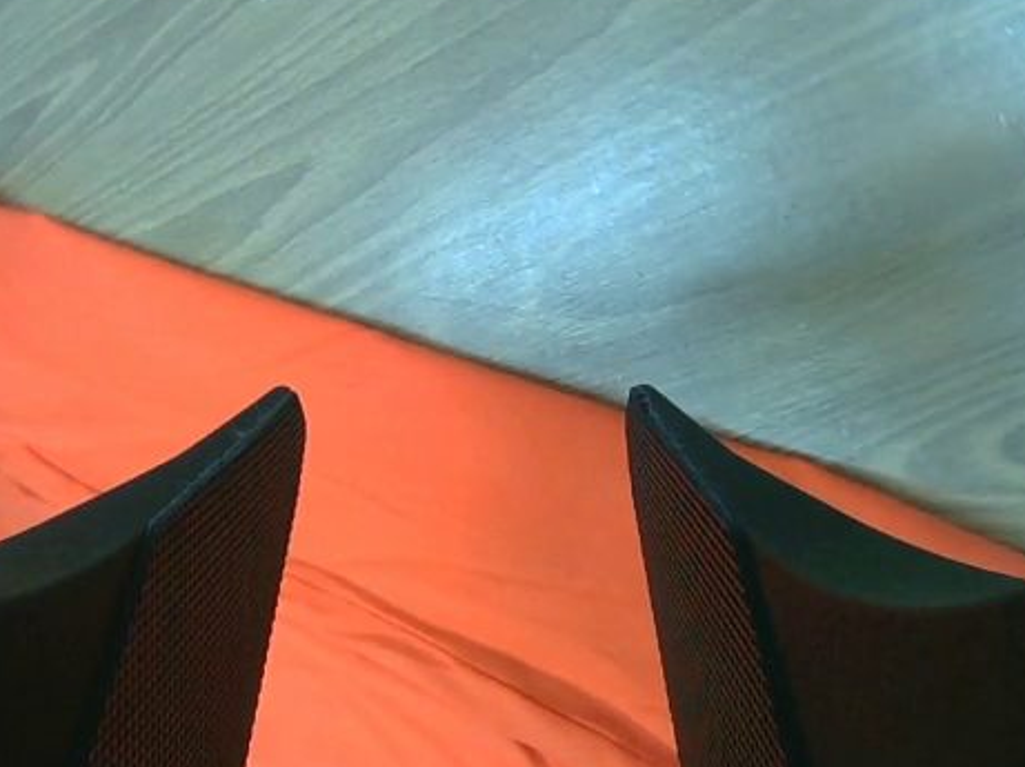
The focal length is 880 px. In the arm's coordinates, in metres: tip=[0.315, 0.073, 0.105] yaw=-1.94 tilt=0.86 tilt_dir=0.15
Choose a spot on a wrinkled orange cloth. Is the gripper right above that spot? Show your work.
Wrinkled orange cloth: at (461, 665)
Going straight down, the gripper lands at: (647, 318)
Offset right in the picture ~ -0.060 m
Offset up in the picture ~ -0.117 m
Picture right, in the arm's axes = (cos(yaw), sin(yaw)) = (cos(-1.94), sin(-1.94)) = (-0.361, -0.933)
Picture up, in the arm's axes = (-sin(yaw), cos(yaw)) = (0.933, -0.361)
Move = offset right * picture right + offset up * picture up = -0.060 * (-0.361, -0.933) + (-0.117) * (0.933, -0.361) = (-0.088, 0.098) m
Target = tip + move = (0.315, 0.073) + (-0.088, 0.098) = (0.227, 0.171) m
Distance to move = sqrt((-0.088)**2 + 0.098**2) = 0.132 m
Lined up (within 0.02 m)? 0.132 >= 0.02, so no
